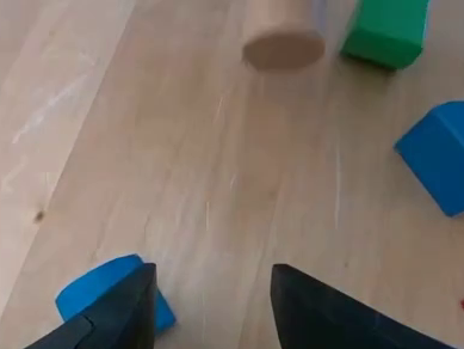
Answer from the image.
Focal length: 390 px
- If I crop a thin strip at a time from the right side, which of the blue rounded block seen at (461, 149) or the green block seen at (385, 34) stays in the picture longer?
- the green block
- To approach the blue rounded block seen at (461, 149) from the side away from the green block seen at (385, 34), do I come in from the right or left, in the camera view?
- right
